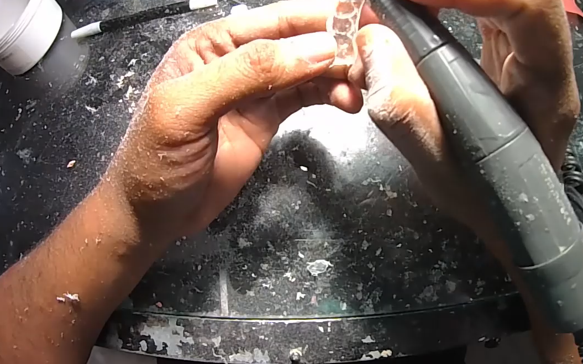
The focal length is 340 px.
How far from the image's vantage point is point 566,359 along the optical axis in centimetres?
15.6

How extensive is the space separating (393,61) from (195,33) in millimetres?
90

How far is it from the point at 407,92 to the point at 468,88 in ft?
0.063

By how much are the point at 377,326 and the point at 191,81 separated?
187 mm

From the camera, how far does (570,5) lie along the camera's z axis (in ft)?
0.834

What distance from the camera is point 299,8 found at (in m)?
0.128

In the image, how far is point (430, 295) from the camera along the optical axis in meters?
0.212

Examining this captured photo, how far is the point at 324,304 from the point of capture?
0.695 ft

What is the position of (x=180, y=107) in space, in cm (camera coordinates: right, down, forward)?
(-3.9, -2.5, 11.1)

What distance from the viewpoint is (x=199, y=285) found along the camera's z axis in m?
0.217

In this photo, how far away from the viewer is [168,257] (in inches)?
8.72

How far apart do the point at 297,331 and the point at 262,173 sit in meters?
0.109

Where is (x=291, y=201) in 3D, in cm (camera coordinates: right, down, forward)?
(0.0, 1.3, 22.6)

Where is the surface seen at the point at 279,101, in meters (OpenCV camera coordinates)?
(-0.007, -0.045, 0.188)

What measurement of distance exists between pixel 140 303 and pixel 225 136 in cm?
14.2

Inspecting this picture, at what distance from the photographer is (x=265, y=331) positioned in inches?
8.31

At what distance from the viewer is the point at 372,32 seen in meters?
0.103
